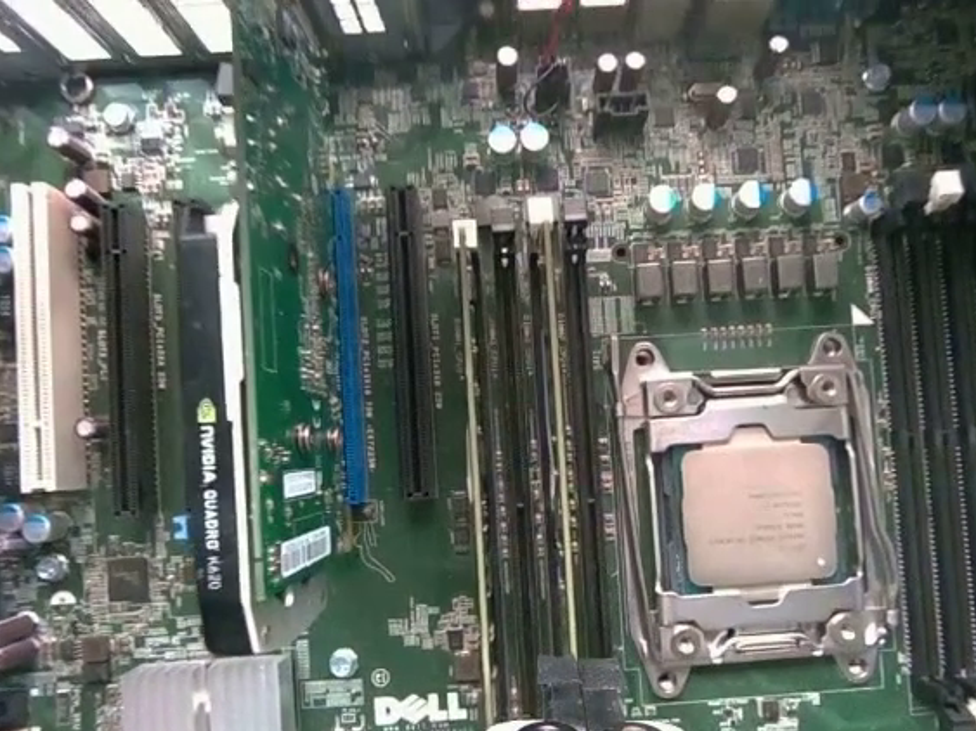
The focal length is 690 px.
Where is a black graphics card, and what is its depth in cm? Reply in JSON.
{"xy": [217, 432], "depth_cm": 13.1}
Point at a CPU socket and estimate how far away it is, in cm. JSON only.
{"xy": [760, 503], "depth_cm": 19.5}
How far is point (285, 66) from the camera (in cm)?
15.8
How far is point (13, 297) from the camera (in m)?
0.197
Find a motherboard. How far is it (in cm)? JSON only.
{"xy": [418, 652], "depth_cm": 19.9}
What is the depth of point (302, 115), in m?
0.168
